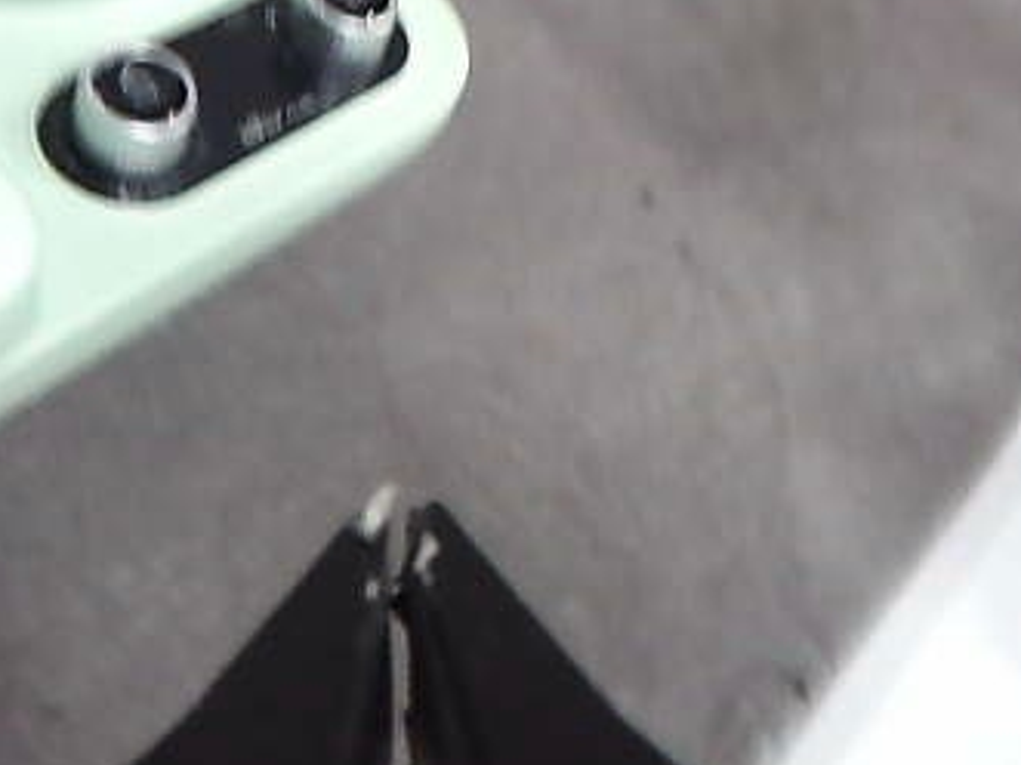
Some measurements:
the knob at pixel 134,94 physical width (inches)	1.3
depth of the knob at pixel 134,94 (inches)	15.2
